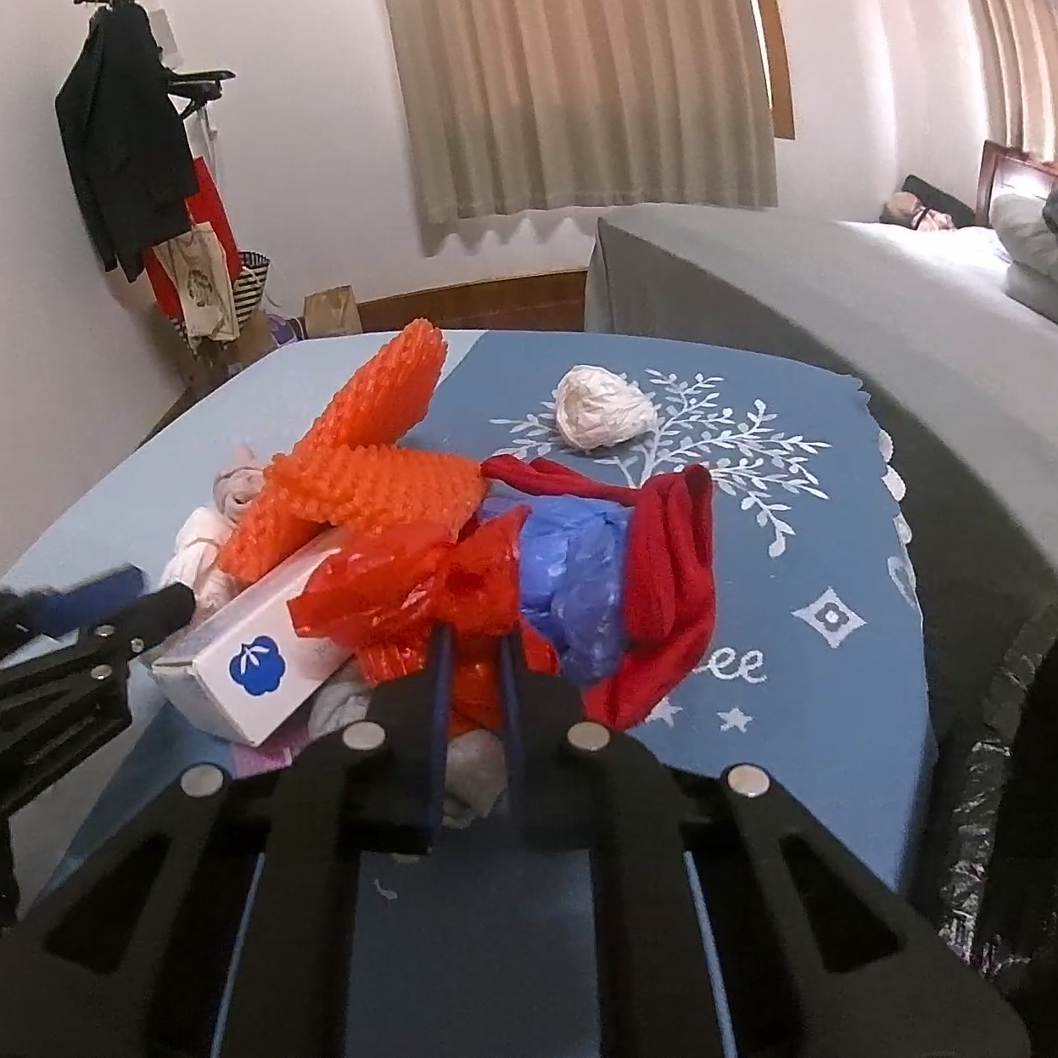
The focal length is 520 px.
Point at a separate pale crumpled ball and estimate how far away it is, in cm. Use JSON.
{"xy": [604, 410], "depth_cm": 27.0}
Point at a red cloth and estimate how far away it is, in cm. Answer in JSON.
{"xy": [672, 584], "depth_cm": 14.8}
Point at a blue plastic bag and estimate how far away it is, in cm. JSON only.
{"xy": [574, 584], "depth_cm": 16.6}
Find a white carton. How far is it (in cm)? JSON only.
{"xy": [265, 660], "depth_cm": 13.3}
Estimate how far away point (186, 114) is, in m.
0.926
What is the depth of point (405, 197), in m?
1.737
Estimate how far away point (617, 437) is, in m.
0.274
